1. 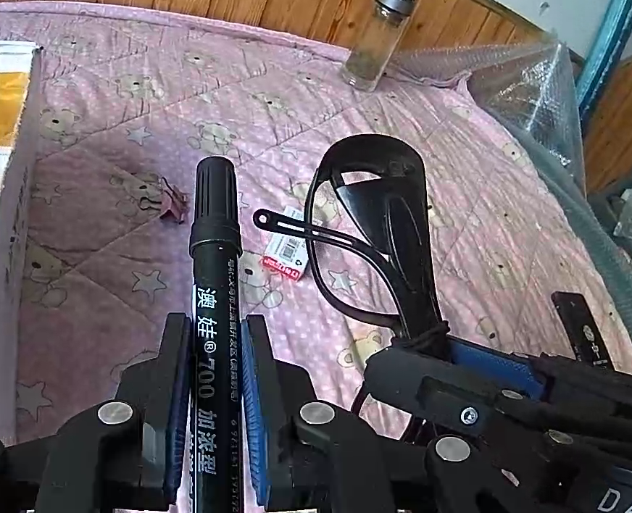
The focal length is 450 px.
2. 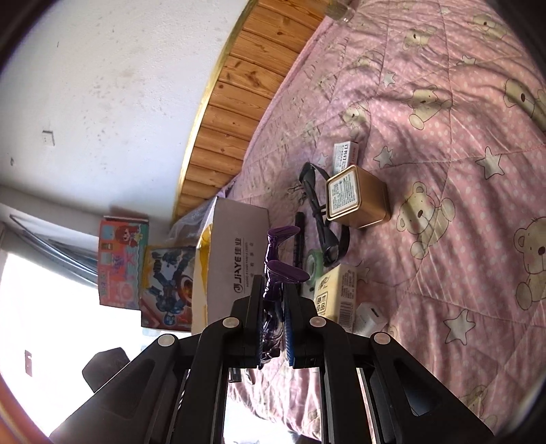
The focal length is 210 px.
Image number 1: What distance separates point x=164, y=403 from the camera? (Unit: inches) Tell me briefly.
Measured from the camera, point x=164, y=403 is 3.2 inches away.
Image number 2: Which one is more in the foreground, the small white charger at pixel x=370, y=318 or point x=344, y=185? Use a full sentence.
Between point x=344, y=185 and the small white charger at pixel x=370, y=318, the nearer to the camera turns out to be the small white charger at pixel x=370, y=318.
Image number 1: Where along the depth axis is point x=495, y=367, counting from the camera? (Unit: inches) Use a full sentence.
The distance between the camera and point x=495, y=367 comes out to 6.4 inches.
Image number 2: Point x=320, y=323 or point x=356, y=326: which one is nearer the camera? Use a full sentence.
When point x=320, y=323 and point x=356, y=326 are compared by distance to the camera, the closer is point x=320, y=323.
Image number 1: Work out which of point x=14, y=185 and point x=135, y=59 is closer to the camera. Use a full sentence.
Comparing point x=14, y=185 with point x=135, y=59, the nearer to the camera is point x=14, y=185.
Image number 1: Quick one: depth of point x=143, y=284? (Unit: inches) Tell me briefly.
From the lens, point x=143, y=284 is about 12.7 inches away.
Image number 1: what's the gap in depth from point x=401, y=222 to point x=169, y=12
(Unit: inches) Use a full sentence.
The additional distance from the camera to point x=169, y=12, beyond point x=401, y=222, is 17.7 inches.
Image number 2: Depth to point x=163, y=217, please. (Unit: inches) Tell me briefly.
Point x=163, y=217 is at a depth of 41.4 inches.
